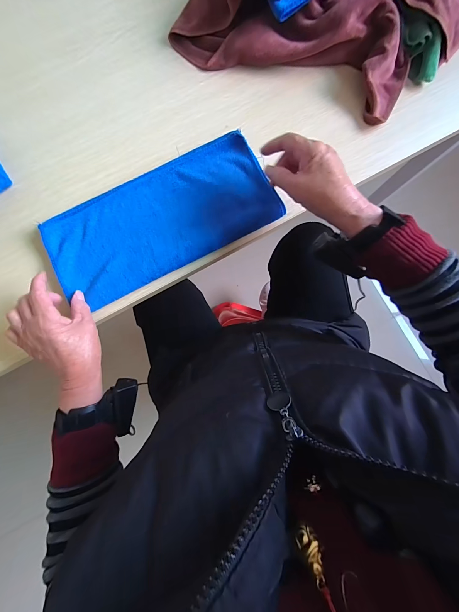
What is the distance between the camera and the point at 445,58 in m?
0.40

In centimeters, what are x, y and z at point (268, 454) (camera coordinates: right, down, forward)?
(2.3, 8.7, 16.4)

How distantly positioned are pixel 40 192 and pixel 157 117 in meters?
0.21

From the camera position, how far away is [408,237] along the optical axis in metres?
0.27

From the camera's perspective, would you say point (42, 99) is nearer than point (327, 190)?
No

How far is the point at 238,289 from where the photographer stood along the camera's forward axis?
1.18 meters

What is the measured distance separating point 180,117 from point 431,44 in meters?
0.39

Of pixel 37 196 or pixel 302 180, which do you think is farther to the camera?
pixel 37 196

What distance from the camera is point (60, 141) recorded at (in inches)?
15.23

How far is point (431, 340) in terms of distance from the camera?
0.31 meters

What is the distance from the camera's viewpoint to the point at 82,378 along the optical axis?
31.3 centimetres

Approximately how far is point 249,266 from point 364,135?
75.8 centimetres

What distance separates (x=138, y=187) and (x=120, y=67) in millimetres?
220

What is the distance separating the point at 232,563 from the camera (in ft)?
0.38

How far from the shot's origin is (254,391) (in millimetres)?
205

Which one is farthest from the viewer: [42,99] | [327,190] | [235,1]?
[42,99]

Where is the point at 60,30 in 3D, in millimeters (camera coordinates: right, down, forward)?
(-295, -483, 420)

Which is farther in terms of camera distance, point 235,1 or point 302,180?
point 235,1

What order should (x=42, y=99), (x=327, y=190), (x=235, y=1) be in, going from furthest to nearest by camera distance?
(x=42, y=99) > (x=235, y=1) > (x=327, y=190)

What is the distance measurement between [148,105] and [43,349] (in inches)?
15.31

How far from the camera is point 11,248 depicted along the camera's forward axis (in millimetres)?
379

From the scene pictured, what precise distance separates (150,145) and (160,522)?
0.45 metres

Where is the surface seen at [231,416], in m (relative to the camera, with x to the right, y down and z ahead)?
(0.001, 0.074, 0.185)
